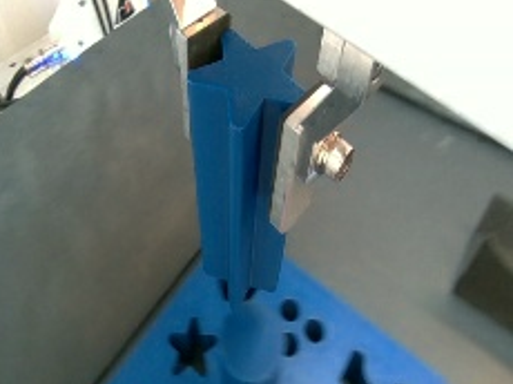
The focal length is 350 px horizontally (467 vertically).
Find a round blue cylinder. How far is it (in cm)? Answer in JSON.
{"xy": [253, 331], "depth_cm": 21.4}
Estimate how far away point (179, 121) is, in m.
0.414
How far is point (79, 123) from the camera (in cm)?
35.1
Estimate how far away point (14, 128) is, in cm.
31.8
